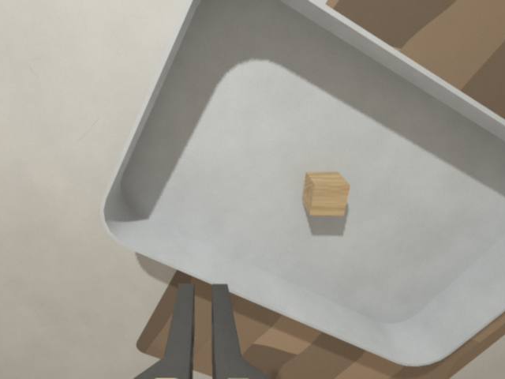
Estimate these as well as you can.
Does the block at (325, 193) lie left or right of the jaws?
right

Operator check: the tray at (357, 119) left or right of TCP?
right

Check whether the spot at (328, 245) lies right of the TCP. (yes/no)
yes

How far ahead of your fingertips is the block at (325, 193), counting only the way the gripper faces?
9.0 centimeters

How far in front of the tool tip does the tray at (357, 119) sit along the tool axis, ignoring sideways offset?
11.0 centimeters

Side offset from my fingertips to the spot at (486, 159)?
right: 17.9 centimeters

